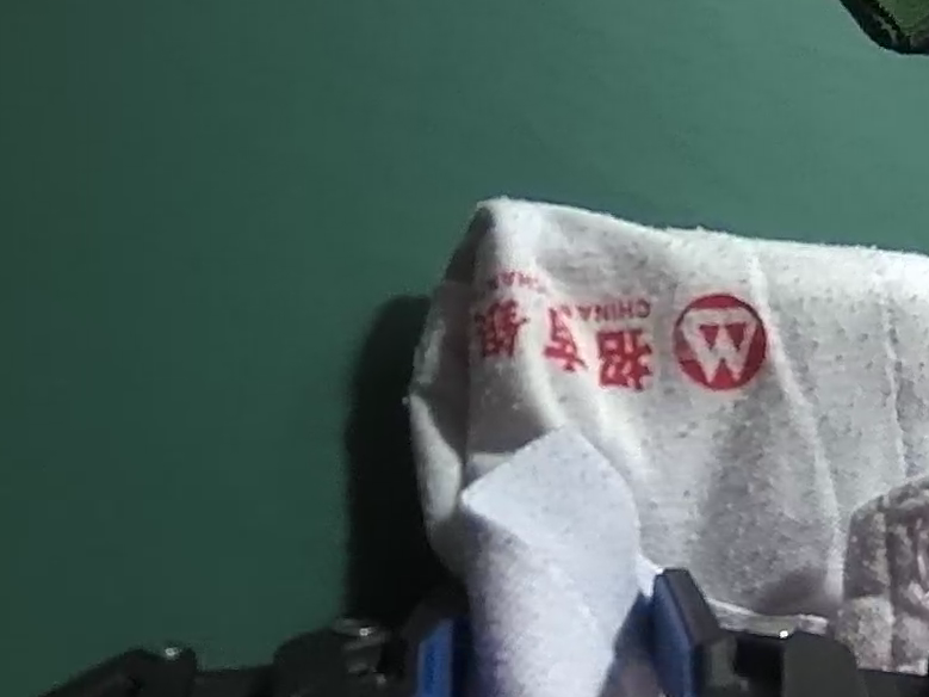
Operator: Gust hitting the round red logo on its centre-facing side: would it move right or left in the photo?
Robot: right
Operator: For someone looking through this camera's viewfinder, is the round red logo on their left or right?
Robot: right
